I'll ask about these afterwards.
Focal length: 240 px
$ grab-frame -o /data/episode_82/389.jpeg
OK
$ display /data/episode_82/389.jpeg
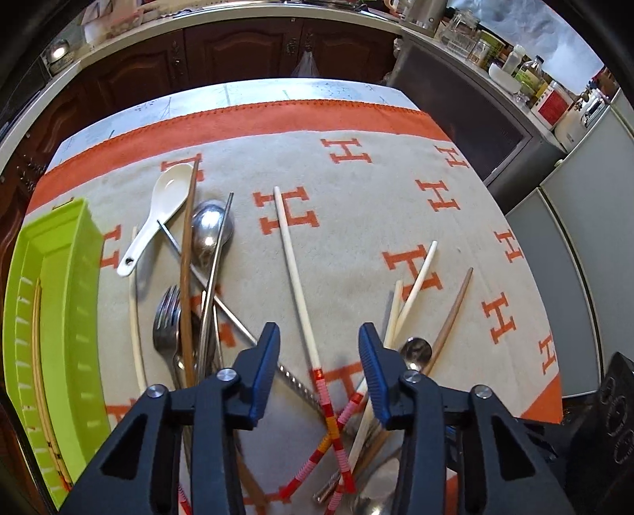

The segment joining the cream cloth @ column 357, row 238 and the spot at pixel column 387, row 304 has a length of 0.060 meters.
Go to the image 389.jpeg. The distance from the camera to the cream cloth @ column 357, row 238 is 0.200 meters.
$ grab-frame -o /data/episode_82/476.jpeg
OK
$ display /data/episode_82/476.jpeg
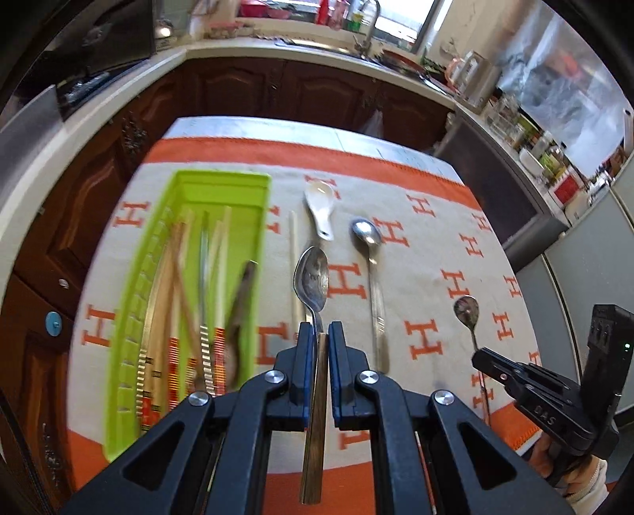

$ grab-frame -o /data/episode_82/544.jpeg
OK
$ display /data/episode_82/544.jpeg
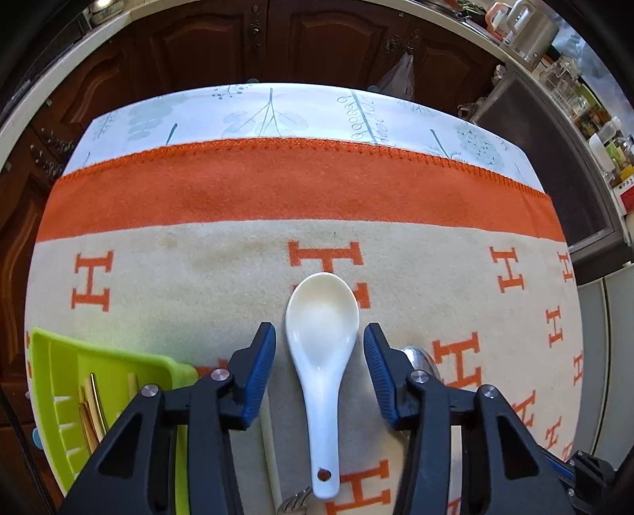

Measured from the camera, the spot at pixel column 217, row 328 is 0.130 meters away.
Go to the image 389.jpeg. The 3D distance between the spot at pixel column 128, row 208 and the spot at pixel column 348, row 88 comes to 0.375 meters.
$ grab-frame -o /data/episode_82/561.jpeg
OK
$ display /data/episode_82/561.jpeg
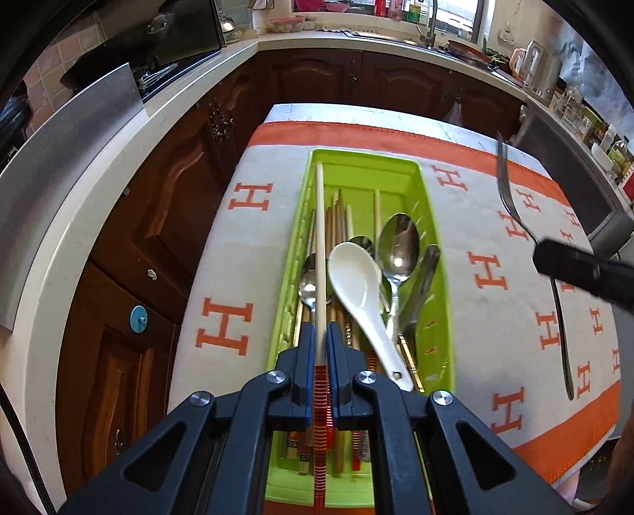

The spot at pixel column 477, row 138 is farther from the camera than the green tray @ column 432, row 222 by 0.193 meters.
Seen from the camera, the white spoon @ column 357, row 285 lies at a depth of 0.186 meters.
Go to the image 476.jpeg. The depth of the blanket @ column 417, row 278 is 0.293 meters.
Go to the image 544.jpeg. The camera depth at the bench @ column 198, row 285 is 0.135 meters.
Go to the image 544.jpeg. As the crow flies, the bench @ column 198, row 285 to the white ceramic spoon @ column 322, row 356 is 0.084 meters.
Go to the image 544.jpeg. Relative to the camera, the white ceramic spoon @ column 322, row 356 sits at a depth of 0.127 meters.
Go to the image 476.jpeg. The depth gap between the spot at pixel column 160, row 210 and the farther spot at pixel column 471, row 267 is 0.125 meters.
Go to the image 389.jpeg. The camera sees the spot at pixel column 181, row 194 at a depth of 0.181 meters.
